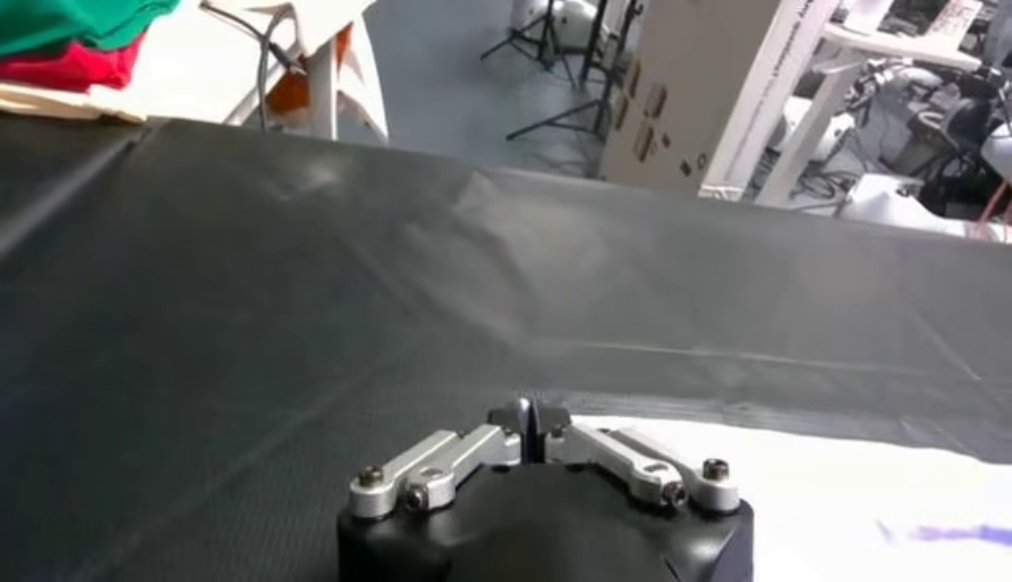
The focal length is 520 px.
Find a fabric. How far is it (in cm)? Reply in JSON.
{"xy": [86, 67], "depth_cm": 32.8}
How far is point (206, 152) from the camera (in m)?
0.332
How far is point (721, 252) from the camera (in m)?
0.351
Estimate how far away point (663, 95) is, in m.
1.411
